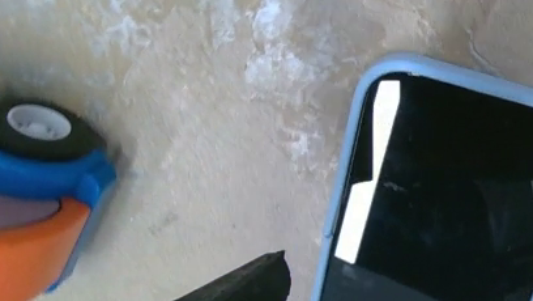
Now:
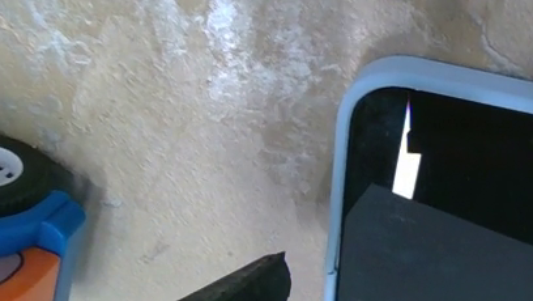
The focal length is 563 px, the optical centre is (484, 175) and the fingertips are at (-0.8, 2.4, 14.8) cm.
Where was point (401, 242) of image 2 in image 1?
[391, 209]
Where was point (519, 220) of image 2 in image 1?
[490, 192]
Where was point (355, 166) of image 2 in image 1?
[362, 139]
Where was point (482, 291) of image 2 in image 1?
[455, 259]
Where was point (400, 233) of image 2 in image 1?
[391, 200]
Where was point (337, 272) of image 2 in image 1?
[333, 238]
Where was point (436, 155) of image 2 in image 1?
[429, 131]
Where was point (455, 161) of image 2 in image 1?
[441, 140]
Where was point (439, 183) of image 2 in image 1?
[429, 157]
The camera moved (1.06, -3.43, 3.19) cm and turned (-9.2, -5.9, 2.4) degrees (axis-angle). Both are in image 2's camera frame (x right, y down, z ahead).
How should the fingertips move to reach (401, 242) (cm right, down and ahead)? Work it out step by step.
Same point in image 1: (391, 209)
Lens distortion: small
Corrected for the turn = (391, 209) rotated by (9.2, 5.9, -2.4) degrees = (449, 121)
Parallax in y = 121 − 242 = -121 px
Pixels from centre = 121 − 175 = -54 px
Depth = (focal length × move down − pixels from centre × move ahead) ÷ parallax = (563 × (-3.43) − (-54) × 3.19) ÷ (-121) = (-1931.09 − (-172.26)) ÷ (-121) = -1758.83 ÷ (-121) = 14.5 cm
Right of the camera = (x − centre x) × depth ÷ focal length = (401 − 484) × 14.5 ÷ 563 = -2.1 cm
Down from the camera = (y − centre y) × depth ÷ focal length = (242 − 175) × 14.5 ÷ 563 = 1.7 cm
Offset = (right, down, depth) − fingertips = (-2.1, 1.7, 14.5) − (-0.8, 2.4, 14.8) = (-1.3, -0.7, -0.3) cm
Is that point where the fingertips would close? yes
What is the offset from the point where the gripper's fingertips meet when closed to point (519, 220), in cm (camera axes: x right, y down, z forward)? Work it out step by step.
Same point in image 1: (490, 192)
Lens distortion: small
Corrected for the turn = (490, 192) rotated by (9.2, 5.9, -2.4) degrees = (547, 99)
Parallax in y = 99 − 220 = -121 px
Pixels from centre = 99 − 175 = -76 px
Depth = (focal length × move down − pixels from centre × move ahead) ÷ parallax = (563 × (-3.43) − (-76) × 3.19) ÷ (-121) = (-1931.09 − (-242.44)) ÷ (-121) = -1688.65 ÷ (-121) = 14.0 cm
Right of the camera = (x − centre x) × depth ÷ focal length = (519 − 484) × 14.0 ÷ 563 = 0.9 cm
Down from the camera = (y − centre y) × depth ÷ focal length = (220 − 175) × 14.0 ÷ 563 = 1.1 cm
Offset = (right, down, depth) − fingertips = (0.9, 1.1, 14.0) − (-0.8, 2.4, 14.8) = (1.7, -1.3, -0.8) cm
Is that point where the fingertips would close? maybe
